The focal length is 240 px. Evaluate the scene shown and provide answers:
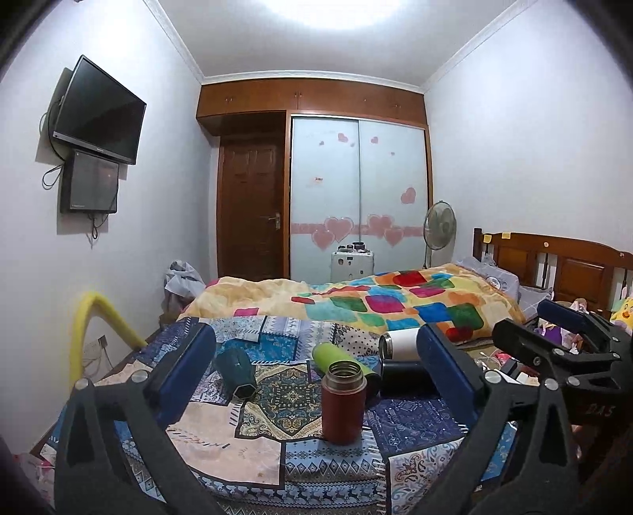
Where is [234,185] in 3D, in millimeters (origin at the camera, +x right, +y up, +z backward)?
(-1042, 870, -2847)

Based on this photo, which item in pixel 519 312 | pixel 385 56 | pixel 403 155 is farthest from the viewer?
pixel 403 155

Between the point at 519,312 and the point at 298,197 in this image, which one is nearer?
the point at 519,312

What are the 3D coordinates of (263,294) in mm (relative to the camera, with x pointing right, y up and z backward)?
(-237, -176, -1048)

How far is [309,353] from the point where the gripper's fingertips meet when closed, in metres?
0.616

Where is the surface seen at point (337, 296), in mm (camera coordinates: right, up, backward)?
(85, -176, -1033)

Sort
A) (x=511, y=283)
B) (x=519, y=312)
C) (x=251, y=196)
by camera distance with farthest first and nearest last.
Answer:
(x=251, y=196), (x=511, y=283), (x=519, y=312)

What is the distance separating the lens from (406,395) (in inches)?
15.00

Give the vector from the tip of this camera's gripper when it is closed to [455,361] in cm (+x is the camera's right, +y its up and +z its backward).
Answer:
(5.7, -0.9, 5.0)

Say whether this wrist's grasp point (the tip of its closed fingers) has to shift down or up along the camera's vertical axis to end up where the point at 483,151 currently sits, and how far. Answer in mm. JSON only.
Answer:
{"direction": "up", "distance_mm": 859}

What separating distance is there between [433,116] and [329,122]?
1161mm

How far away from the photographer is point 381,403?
366 millimetres

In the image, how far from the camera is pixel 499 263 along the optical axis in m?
1.379

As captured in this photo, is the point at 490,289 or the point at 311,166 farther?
the point at 311,166

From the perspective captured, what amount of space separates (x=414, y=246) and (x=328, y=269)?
0.954 metres

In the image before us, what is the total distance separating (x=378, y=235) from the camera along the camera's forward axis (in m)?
2.409

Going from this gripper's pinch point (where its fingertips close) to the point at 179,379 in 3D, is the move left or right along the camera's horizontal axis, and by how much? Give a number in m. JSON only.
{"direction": "left", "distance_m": 0.053}

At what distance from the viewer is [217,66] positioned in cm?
181.5

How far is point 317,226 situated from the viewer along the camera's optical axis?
238.0cm

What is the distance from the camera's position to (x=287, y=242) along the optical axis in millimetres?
2349

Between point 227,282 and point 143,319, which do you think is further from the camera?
point 143,319

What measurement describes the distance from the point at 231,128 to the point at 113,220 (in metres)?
1.997

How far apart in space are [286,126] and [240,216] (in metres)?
1.255

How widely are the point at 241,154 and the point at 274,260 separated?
1.428 metres

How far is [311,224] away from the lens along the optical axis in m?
2.374

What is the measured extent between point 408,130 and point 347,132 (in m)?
0.707

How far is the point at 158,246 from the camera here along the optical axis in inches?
64.56
